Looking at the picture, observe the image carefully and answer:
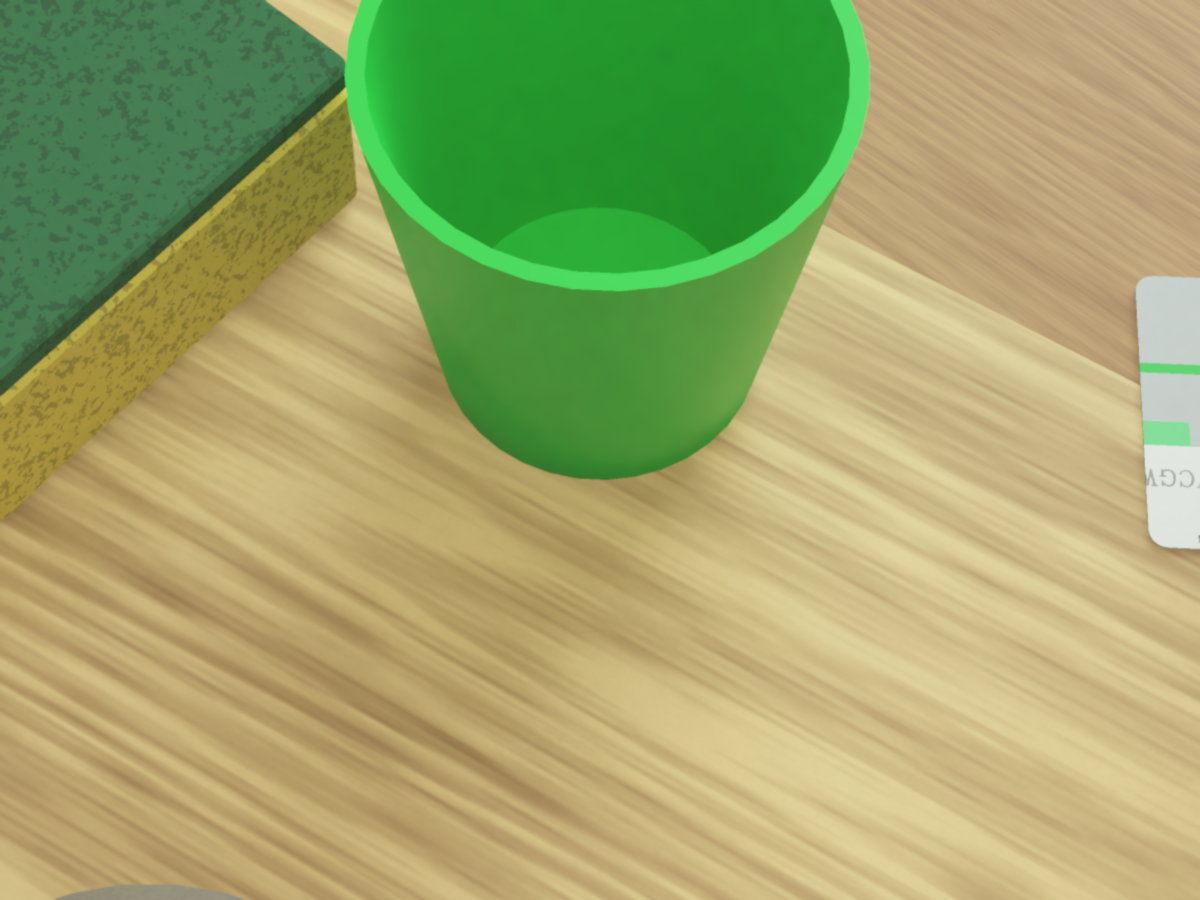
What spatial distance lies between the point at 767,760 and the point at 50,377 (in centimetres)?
13.2

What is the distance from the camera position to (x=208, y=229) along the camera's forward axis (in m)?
0.51

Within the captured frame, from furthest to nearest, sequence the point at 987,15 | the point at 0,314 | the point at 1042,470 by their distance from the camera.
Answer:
the point at 987,15
the point at 1042,470
the point at 0,314

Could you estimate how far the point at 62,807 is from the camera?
491mm

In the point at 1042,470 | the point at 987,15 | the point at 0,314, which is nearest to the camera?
the point at 0,314

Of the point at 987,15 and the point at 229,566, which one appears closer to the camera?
the point at 229,566

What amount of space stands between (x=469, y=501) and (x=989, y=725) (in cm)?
9.5

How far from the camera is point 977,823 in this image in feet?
1.61

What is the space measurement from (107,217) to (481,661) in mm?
95

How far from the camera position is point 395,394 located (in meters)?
0.53

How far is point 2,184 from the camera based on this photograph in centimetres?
50.1

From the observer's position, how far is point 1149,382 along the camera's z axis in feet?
1.75

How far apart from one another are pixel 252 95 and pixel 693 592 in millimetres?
111

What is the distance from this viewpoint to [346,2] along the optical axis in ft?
1.87

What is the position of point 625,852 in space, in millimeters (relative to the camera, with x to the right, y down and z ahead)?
(4, 64, 489)

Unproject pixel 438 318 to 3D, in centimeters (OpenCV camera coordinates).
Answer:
(-2.6, -2.1, 48.7)

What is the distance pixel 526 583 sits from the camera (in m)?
0.51

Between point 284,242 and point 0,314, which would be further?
point 284,242

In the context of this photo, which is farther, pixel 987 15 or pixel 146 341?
pixel 987 15

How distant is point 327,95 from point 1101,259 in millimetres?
141

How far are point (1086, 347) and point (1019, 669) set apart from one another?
0.06m

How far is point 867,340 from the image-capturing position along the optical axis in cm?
53.6

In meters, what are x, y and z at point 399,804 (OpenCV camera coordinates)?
(-0.032, 0.057, 0.492)
